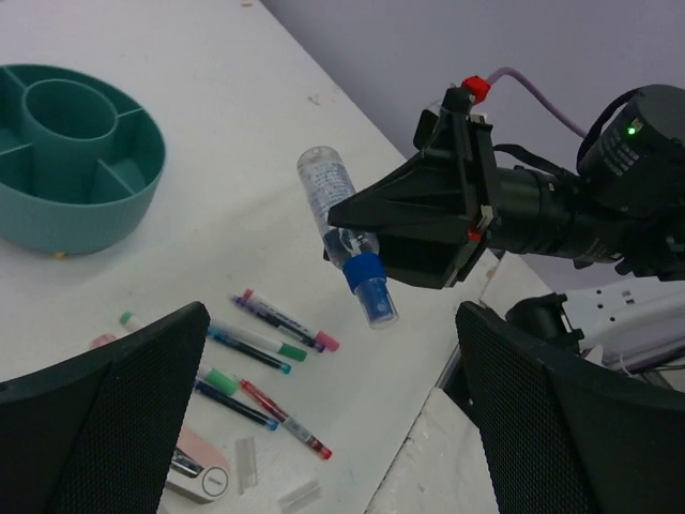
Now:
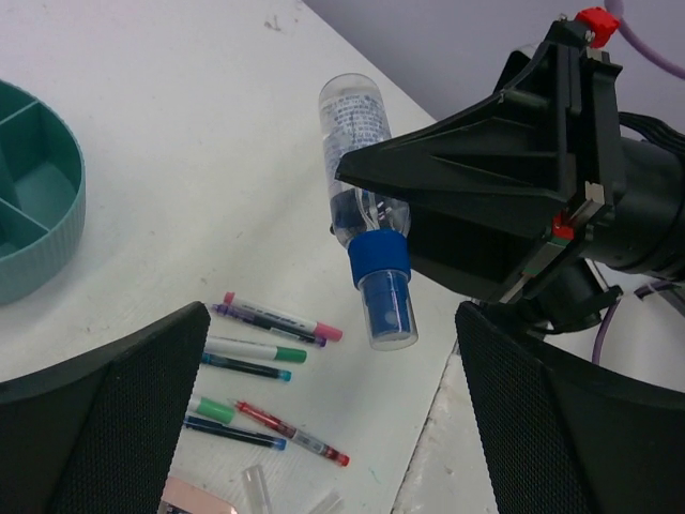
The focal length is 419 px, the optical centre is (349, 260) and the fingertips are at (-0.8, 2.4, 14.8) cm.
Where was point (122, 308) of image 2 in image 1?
[159, 283]
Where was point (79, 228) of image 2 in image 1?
[144, 210]
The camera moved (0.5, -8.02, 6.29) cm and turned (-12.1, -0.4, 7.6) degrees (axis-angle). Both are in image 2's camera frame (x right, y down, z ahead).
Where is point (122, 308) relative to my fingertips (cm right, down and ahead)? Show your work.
Match in image 1: (159, 283)
Lens distortion: small
Without the rotation = (159, 283) rotated by (12.1, 0.4, -7.6) degrees = (161, 219)
Shift in y = 219 - 308 = -89 px
Pixels from centre = 219 - 260 = -41 px
Depth = (focal length * move down - pixels from centre * move ahead) / shift = (419 * (-8.02) - (-41) * 6.29) / (-89) = (-3360.38 - (-257.89)) / (-89) = -3102.49 / (-89) = 34.9 cm
Right of the camera ~ -19.1 cm
Down from the camera ~ 4.1 cm
From the fingertips = (right, down, depth) - fingertips = (-19.1, 4.1, 34.9) - (-0.8, 2.4, 14.8) = (-18.3, 1.7, 20.1) cm
Between the fingers? no
